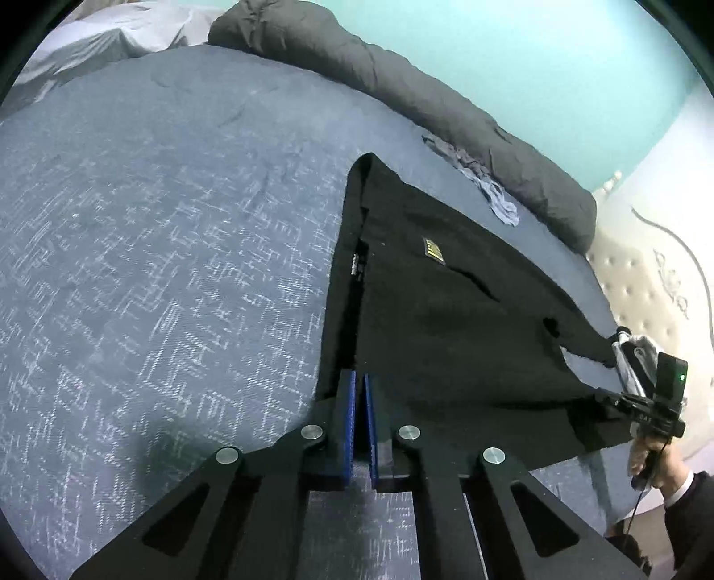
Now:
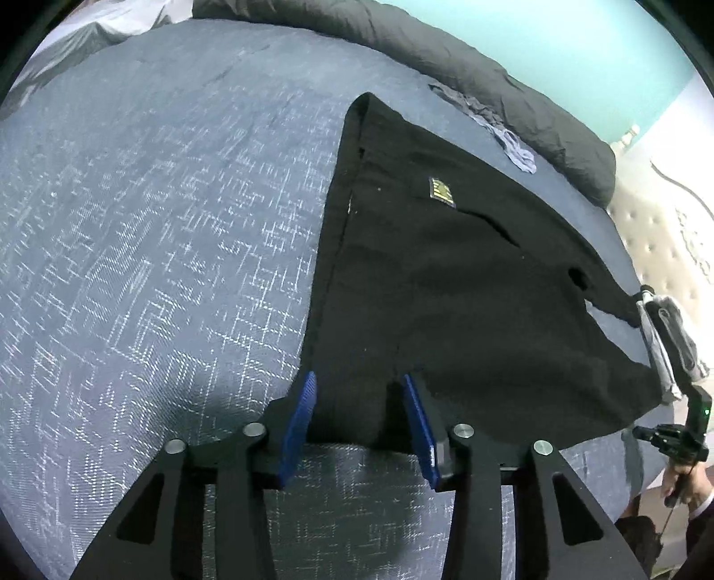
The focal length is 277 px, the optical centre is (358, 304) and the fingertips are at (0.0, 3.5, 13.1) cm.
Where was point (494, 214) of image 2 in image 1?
[477, 271]
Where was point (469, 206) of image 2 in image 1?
[456, 264]
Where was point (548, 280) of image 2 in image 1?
[525, 332]
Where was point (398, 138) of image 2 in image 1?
[396, 198]
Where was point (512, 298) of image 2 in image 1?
[493, 346]
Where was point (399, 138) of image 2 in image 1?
[397, 198]
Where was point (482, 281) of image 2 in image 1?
[466, 334]
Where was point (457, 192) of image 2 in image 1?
[446, 251]
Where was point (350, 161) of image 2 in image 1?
[353, 222]
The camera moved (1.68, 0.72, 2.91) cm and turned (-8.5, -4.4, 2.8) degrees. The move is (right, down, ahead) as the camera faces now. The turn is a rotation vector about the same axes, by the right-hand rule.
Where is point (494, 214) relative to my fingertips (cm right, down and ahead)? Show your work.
Match in image 1: (477, 271)
Lens distortion: too large to triangulate
Estimated depth: about 25.0 cm
Right of the camera: about 14.0 cm
Down from the camera: about -9.3 cm
From the fingertips = (right, down, depth) - fingertips = (14.0, -9.3, 25.0) - (0.0, 3.5, 13.1) = (14.0, -12.8, 11.9) cm
Between the fingers? no
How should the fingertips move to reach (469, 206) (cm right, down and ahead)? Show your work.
Match in image 1: (456, 264)
Lens distortion: too large to triangulate
Estimated depth: about 23.4 cm
Right of the camera: about 10.5 cm
Down from the camera: about -9.2 cm
From the fingertips = (right, down, depth) - fingertips = (10.5, -9.2, 23.4) - (0.0, 3.5, 13.1) = (10.5, -12.7, 10.3) cm
Between the fingers? no
